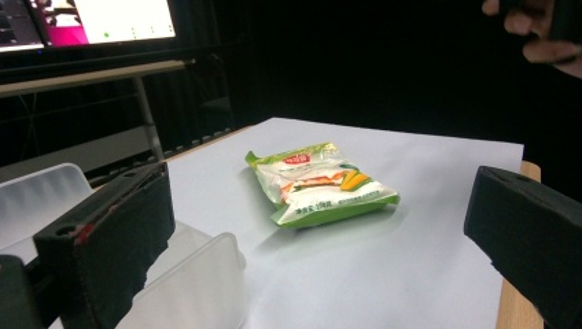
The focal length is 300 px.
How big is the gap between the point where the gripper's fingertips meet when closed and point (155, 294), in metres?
0.095

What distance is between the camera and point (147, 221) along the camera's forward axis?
7.8 centimetres

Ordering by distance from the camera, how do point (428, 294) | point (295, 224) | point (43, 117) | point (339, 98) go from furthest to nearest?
point (43, 117) → point (339, 98) → point (295, 224) → point (428, 294)

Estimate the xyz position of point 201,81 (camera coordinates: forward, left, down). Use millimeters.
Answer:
(2526, 766, -709)

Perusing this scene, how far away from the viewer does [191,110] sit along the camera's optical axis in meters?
2.554

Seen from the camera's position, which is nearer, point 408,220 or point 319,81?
point 408,220

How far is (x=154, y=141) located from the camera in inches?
70.75

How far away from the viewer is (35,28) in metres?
1.395

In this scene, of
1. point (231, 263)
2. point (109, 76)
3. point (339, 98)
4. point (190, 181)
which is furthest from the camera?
point (109, 76)

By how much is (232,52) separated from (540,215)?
5.011ft

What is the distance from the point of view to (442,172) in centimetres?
41.3

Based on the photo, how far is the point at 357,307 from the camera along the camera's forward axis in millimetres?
225

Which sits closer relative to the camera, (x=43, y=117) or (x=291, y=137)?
(x=291, y=137)

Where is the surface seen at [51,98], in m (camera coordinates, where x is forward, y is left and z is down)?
(1.637, 1.329, -0.371)

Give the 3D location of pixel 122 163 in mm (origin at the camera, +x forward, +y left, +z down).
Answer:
(2050, 1164, -7)

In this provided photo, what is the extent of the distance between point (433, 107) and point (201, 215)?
654 mm

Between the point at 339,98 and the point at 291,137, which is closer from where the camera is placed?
the point at 291,137

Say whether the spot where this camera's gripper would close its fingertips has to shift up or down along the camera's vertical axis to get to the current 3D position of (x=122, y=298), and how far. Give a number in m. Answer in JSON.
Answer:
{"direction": "down", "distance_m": 0.023}

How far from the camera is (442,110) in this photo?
749mm

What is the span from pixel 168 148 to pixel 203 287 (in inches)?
98.57

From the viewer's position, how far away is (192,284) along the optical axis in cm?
15.9

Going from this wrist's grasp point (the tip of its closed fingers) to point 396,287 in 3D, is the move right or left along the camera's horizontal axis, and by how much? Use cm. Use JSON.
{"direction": "right", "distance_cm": 7.5}

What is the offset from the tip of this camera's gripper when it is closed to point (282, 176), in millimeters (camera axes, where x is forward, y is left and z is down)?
(258, 21, 7)

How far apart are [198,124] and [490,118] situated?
2361mm

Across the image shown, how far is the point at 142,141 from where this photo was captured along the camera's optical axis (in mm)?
1823

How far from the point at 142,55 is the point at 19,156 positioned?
1.022 metres

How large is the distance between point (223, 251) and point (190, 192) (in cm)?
27.3
